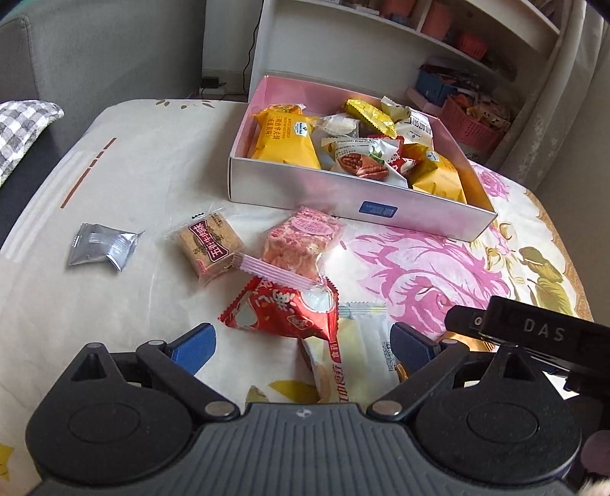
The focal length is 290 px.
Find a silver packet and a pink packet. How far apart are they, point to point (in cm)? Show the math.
Silver packet: pixel (102, 246), depth ≈ 16.6 cm
Pink packet: pixel (300, 240), depth ≈ 16.6 cm
Difference across the image ≈ 14.1 cm
Depth difference = 16.6 − 16.6 = 0.0 cm
Distance = √(difference across the image² + depth difference²) = √(14.1² + 0.0²) = 14.1 cm
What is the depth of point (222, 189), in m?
0.237
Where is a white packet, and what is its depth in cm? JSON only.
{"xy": [354, 362], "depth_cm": 16.2}
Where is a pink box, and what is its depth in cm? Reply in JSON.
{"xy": [419, 208], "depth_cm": 22.9}
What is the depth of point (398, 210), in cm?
23.2
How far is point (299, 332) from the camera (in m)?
0.153
